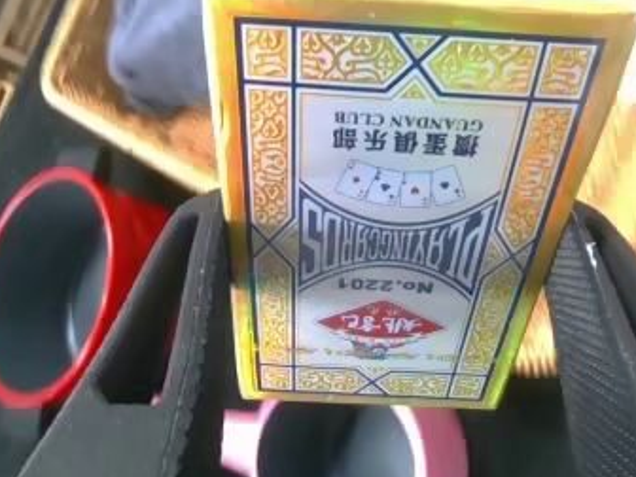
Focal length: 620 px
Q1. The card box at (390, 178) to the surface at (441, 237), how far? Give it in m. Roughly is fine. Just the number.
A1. 0.02

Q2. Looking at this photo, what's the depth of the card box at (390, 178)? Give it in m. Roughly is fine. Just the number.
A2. 0.11

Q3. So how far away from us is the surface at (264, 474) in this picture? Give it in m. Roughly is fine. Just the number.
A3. 0.27

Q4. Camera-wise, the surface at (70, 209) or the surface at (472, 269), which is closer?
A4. surface at (472, 269)

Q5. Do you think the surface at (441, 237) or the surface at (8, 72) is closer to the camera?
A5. surface at (441, 237)

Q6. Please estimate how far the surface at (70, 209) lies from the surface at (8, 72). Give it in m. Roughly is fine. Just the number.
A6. 1.63

